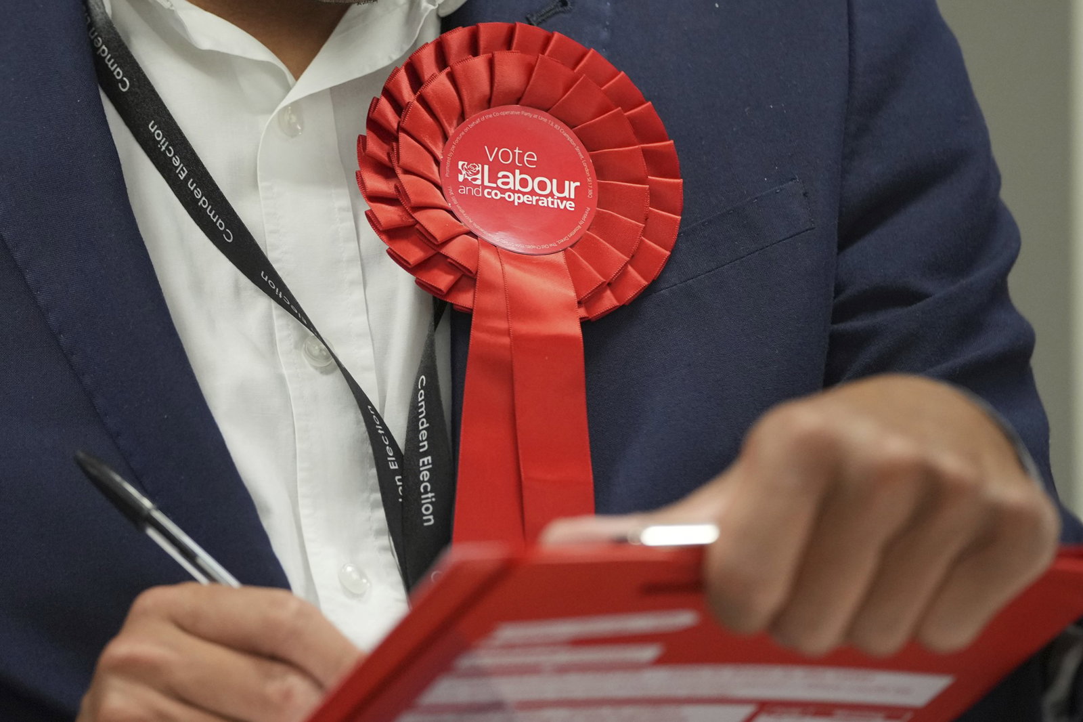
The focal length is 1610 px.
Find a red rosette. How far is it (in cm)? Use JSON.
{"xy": [509, 283], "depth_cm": 59.5}
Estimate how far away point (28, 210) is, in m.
0.550
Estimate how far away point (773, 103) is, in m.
0.645
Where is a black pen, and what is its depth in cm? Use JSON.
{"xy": [153, 523], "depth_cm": 46.6}
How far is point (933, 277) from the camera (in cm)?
64.1
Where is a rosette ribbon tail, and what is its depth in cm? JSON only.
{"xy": [523, 402], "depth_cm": 58.7}
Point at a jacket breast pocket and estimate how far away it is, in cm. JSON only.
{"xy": [738, 234], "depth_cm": 62.7}
